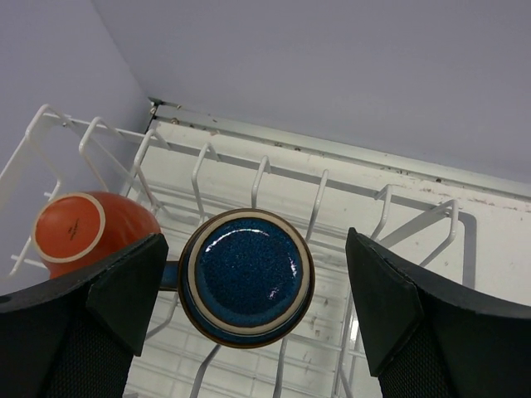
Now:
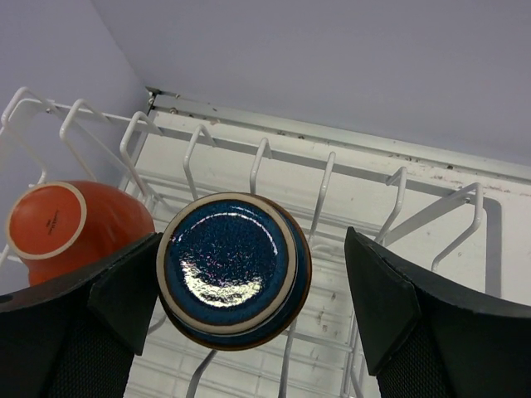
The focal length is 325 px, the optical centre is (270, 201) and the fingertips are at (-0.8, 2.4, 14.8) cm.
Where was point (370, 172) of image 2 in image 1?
[360, 187]
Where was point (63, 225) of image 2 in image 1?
[83, 232]
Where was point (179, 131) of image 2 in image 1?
[186, 146]
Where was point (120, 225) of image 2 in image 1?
[133, 233]
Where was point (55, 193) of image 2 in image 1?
[76, 203]
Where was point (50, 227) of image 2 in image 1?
[71, 233]
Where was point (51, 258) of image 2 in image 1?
[72, 262]
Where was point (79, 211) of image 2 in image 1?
[98, 220]
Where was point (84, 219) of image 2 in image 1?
[103, 227]
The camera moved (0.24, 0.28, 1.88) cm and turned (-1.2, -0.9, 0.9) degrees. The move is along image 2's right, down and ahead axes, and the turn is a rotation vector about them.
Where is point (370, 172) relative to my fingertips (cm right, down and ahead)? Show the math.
In image 1: (360, 187)
Lens distortion: small
Corrected for the turn = (360, 187) rotated by (1.2, 0.9, -0.9) degrees = (365, 179)
Shift in y = 179 - 172 = 7 px, too small to triangulate
Estimated depth: about 19.0 cm
Right of the camera = (x - centre x) * depth / focal length = (370 - 270) * 19.0 / 325 = 5.8 cm
Down from the camera = (y - centre y) * depth / focal length = (172 - 201) * 19.0 / 325 = -1.7 cm
From the fingertips = (right, down, depth) - fingertips = (5.8, -1.7, 19.0) - (-0.8, 2.4, 14.8) = (6.6, -4.1, 4.2) cm
Between the fingers? no
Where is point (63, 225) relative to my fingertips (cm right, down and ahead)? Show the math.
In image 1: (83, 232)
Lens distortion: small
Corrected for the turn = (83, 232) rotated by (1.2, 0.9, -0.9) degrees = (91, 228)
Shift in x = 91 - 63 = 28 px
Pixels from centre = 91 - 270 = -179 px
Depth = (focal length * move right - pixels from centre * move ahead) / shift = (325 * 0.24 - (-179) * 1.88) / 28 = (78 - (-336.52)) / 28 = 414.52 / 28 = 14.8 cm
Right of the camera: about -9.6 cm
Down from the camera: about 1.1 cm
From the fingertips = (right, down, depth) - fingertips = (-9.6, 1.1, 14.8) - (-0.8, 2.4, 14.8) = (-8.8, -1.3, 0.0) cm
Between the fingers? no
